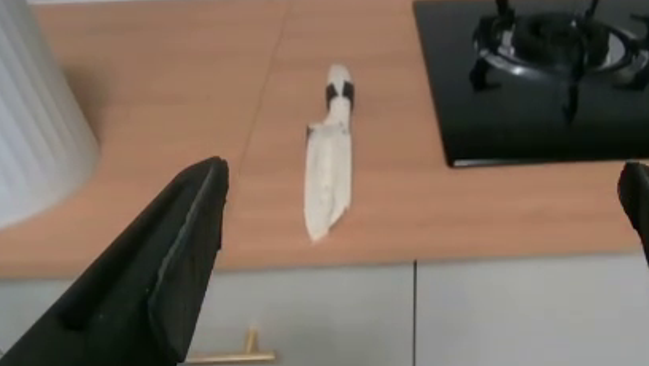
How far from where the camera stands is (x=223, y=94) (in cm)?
60.5

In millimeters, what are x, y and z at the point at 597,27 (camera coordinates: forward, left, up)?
(609, -339, 193)

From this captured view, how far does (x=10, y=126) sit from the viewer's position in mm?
429

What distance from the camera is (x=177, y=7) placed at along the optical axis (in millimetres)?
829

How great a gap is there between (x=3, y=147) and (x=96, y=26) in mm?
416

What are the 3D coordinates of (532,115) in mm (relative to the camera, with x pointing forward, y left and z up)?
(515, -215, 70)

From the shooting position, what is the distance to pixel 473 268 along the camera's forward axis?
1.355 feet

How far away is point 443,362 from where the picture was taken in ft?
1.783

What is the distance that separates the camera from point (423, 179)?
1.510ft

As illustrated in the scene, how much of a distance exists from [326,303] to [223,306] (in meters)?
0.090

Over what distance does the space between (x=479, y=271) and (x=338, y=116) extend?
0.207 metres

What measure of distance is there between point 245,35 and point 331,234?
0.405m

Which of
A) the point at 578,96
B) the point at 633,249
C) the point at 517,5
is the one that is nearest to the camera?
the point at 633,249

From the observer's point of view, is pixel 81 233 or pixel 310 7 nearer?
pixel 81 233

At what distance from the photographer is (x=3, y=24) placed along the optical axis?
41.1 centimetres

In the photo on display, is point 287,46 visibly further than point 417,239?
Yes

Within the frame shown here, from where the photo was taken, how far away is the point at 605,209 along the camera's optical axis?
1.348ft

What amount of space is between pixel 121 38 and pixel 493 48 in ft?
1.630

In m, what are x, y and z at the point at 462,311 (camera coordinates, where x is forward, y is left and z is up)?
(0.465, -0.127, -0.119)

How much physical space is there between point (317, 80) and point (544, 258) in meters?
0.334

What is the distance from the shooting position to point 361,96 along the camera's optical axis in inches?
22.62

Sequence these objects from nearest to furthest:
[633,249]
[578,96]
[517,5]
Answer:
[633,249] → [578,96] → [517,5]

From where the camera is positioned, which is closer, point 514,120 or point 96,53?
point 514,120
